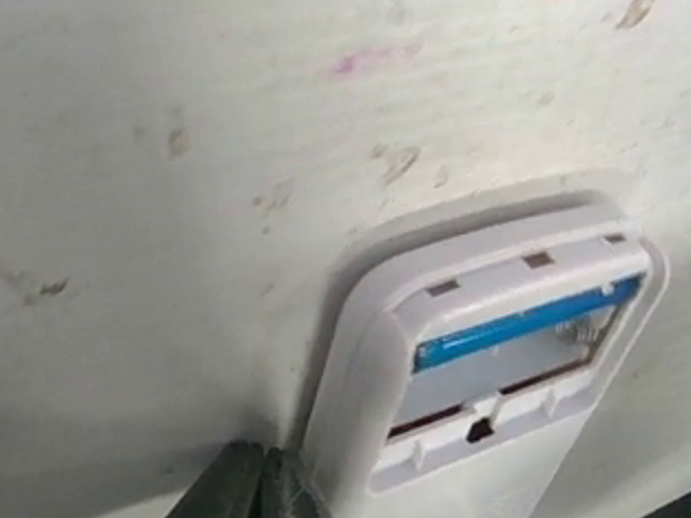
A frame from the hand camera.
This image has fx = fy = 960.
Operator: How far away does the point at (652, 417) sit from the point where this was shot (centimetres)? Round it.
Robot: 24 cm
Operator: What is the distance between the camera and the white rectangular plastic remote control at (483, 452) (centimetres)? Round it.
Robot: 16 cm
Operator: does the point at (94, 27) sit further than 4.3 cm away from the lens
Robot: yes
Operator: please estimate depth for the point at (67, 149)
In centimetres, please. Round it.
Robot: 9 cm
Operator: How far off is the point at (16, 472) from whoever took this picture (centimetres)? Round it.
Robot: 12 cm
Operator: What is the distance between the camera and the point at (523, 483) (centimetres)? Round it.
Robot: 18 cm
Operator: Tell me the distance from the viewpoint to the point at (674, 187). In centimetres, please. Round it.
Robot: 17 cm
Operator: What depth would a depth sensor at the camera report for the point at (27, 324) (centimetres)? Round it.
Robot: 10 cm
